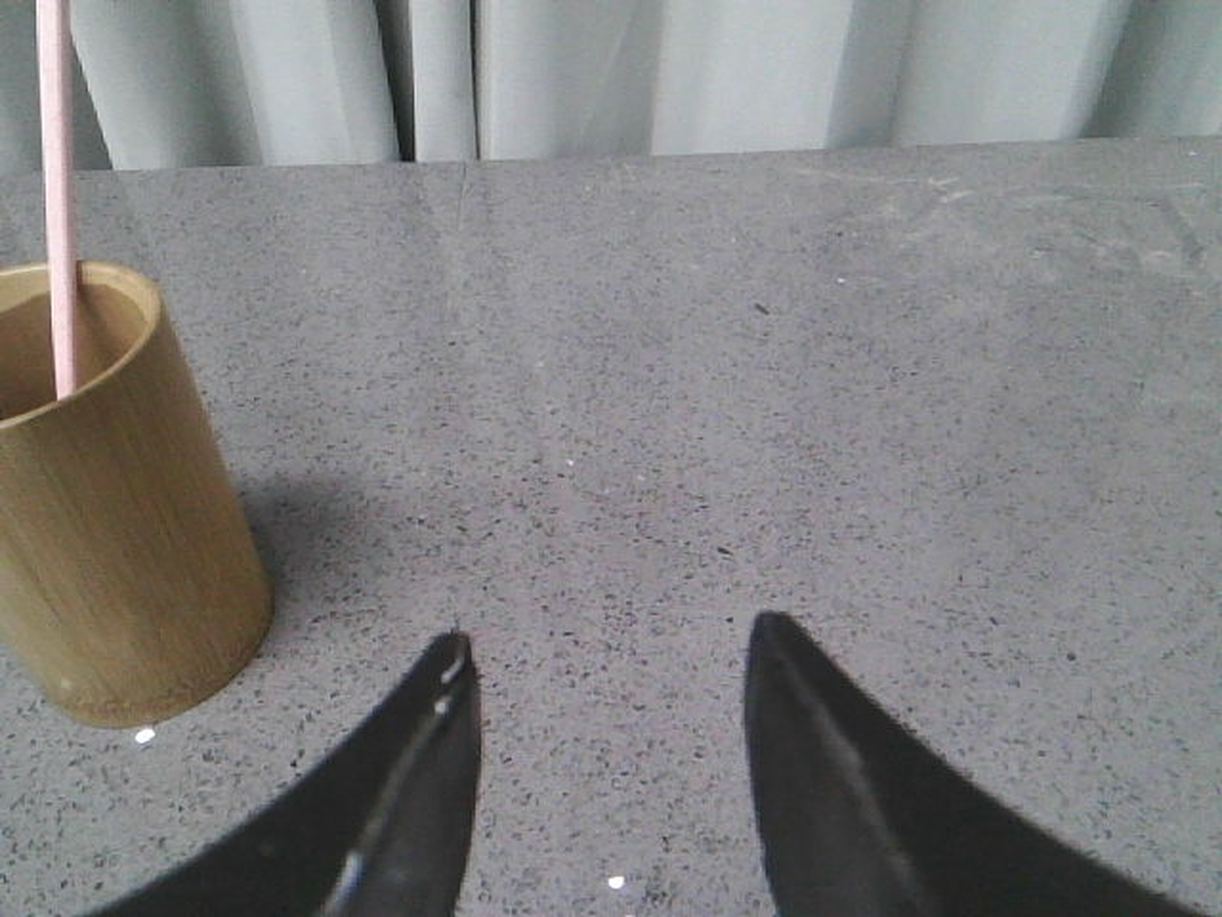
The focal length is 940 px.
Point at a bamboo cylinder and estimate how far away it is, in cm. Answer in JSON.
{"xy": [134, 581], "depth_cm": 27.0}
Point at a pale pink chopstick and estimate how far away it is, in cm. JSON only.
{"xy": [62, 109], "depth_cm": 27.5}
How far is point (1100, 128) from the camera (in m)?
0.68
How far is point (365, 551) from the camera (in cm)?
36.8
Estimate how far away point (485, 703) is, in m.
0.32
